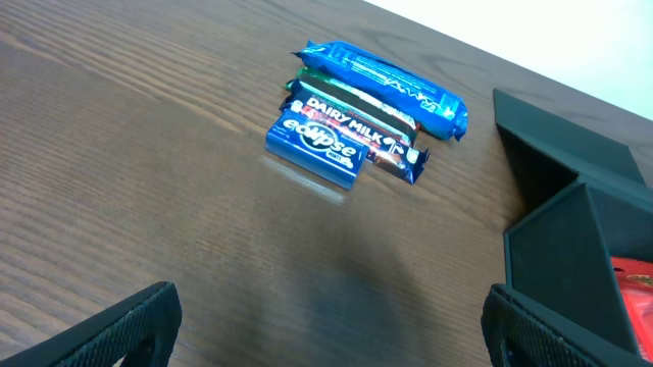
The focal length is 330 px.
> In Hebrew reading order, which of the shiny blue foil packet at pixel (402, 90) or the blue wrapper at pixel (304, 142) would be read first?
the shiny blue foil packet
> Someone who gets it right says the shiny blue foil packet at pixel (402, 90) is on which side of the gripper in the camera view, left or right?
right
